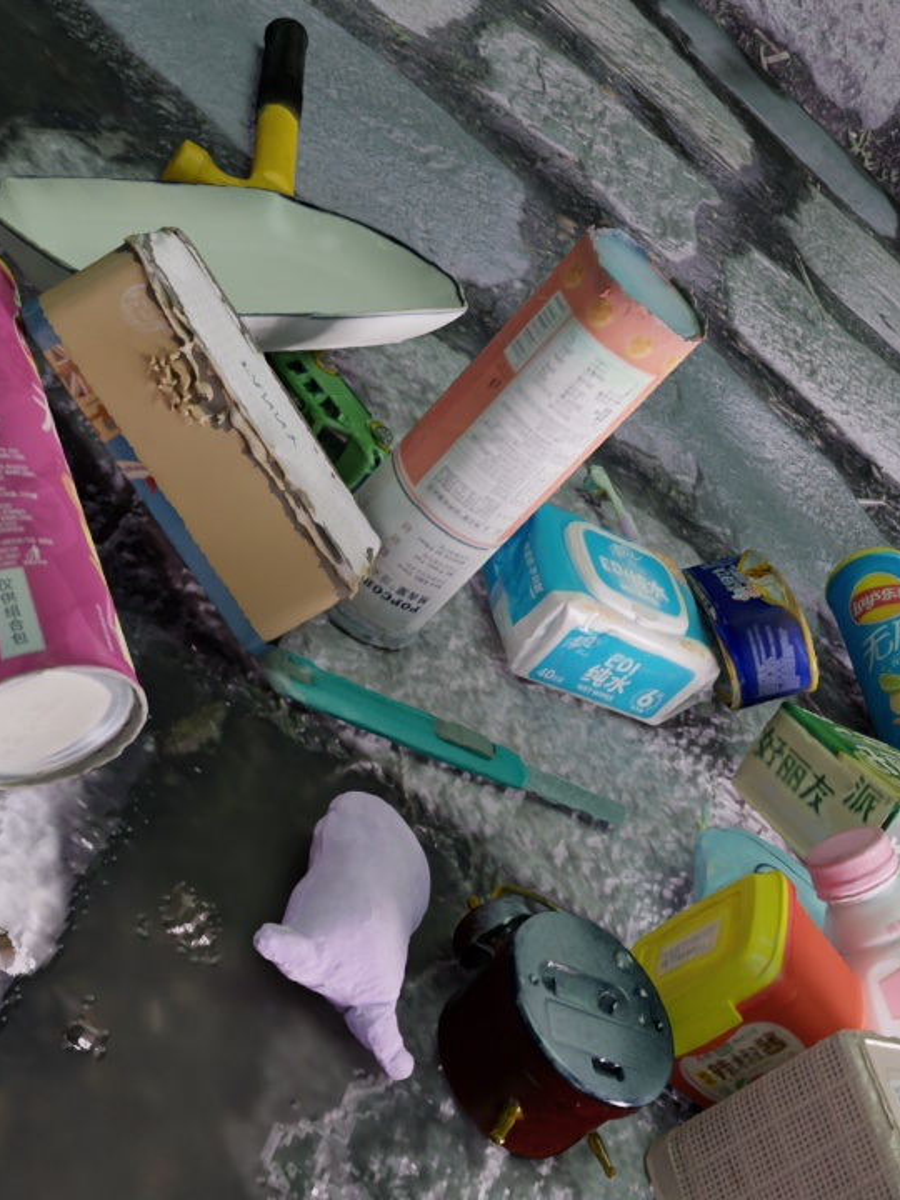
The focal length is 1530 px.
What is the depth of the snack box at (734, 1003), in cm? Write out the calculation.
Edges: (670, 1083), (860, 986)
True size parallel to the image plane ≈ 9.3 cm
Size in pixels = √((860 - 670)² + (1083 - 986)²) = 213 px
Depth = focal length · true size / size in pixels = 1530 · 9.3 / 213 = 66.8 cm
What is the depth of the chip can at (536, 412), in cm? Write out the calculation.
Edges: (659, 270), (328, 615)
True size parallel to the image plane ≈ 21.8 cm
Size in pixels = √((659 - 328)² + (615 - 270)²) = 478 px
Depth = focal length · true size / size in pixels = 1530 · 21.8 / 478 = 69.8 cm
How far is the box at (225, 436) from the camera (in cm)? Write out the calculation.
Edges: (93, 262), (321, 612)
True size parallel to the image plane ≈ 17.4 cm
Size in pixels = √((321 - 93)² + (612 - 262)²) = 418 px
Depth = focal length · true size / size in pixels = 1530 · 17.4 / 418 = 63.7 cm
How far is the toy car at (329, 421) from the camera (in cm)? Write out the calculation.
Edges: (276, 352), (358, 487)
True size parallel to the image plane ≈ 8.1 cm
Size in pixels = √((358 - 276)² + (487 - 352)²) = 158 px
Depth = focal length · true size / size in pixels = 1530 · 8.1 / 158 = 78.4 cm
